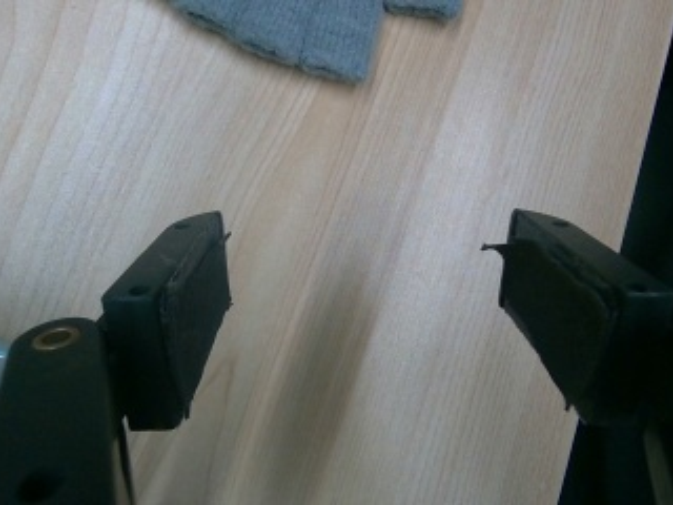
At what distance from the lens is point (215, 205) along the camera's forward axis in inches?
6.19

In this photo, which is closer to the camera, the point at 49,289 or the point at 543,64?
the point at 49,289

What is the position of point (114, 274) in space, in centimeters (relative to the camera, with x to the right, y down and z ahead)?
(-7.3, 0.7, 15.0)

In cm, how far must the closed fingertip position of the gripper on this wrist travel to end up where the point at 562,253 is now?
4.4

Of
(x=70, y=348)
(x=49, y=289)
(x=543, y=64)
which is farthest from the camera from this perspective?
(x=543, y=64)

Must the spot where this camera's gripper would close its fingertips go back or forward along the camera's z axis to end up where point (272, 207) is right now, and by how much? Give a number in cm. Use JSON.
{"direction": "forward", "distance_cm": 5.2}

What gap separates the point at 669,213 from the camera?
0.19 meters

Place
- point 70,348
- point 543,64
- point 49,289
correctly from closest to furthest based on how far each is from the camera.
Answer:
point 70,348, point 49,289, point 543,64

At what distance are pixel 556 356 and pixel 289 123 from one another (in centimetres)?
11.8

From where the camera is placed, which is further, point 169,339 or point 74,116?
point 74,116

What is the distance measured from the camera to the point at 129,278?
76 millimetres

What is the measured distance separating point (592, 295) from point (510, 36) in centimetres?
14.4

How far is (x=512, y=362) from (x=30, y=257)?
168 mm

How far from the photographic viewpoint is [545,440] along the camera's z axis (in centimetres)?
16.2

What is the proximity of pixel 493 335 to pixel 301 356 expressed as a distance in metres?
0.07

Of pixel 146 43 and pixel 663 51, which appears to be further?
pixel 663 51

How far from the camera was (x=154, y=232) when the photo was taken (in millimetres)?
153

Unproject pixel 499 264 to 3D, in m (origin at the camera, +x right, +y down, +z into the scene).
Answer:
(0.060, 0.004, 0.168)

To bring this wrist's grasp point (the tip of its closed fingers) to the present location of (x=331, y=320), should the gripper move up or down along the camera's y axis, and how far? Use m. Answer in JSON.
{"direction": "down", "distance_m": 0.028}

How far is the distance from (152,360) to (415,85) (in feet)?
0.47

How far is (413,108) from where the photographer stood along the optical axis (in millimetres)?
172

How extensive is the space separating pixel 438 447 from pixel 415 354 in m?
0.03

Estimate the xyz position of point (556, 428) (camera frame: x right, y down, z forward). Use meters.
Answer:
(0.079, 0.063, 0.163)

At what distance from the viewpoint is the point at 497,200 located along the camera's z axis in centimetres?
17.2

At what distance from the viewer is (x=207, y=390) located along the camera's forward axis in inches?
5.86

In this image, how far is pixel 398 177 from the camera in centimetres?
16.7

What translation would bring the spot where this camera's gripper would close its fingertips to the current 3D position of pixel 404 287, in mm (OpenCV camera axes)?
(20, 17, 55)
